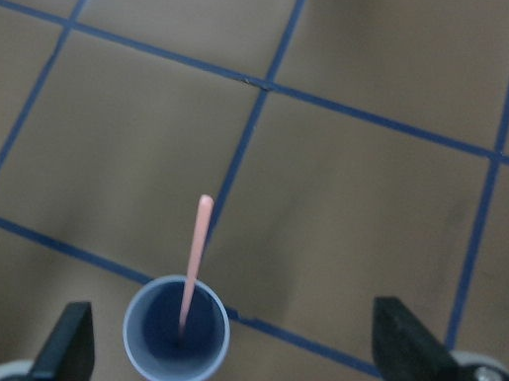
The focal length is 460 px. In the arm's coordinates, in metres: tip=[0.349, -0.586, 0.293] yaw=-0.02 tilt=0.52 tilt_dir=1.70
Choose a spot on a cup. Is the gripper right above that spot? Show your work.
Cup: at (161, 356)
Where the gripper would land: (240, 328)
Offset right in the picture ~ -0.068 m
Offset up in the picture ~ -0.022 m
Picture right, in the arm's axes = (cos(yaw), sin(yaw)) = (cos(-0.02), sin(-0.02)) = (1.000, -0.020)
Picture up, in the arm's axes = (-sin(yaw), cos(yaw)) = (0.020, 1.000)
Move = offset right * picture right + offset up * picture up = -0.068 * (1.000, -0.020) + (-0.022) * (0.020, 1.000) = (-0.068, -0.021) m
New position = tip + move = (0.349, -0.586) + (-0.068, -0.021) = (0.281, -0.607) m
Length of the move = sqrt((-0.068)**2 + (-0.021)**2) = 0.071 m
Lined up (within 0.02 m)? 0.071 >= 0.02, so no
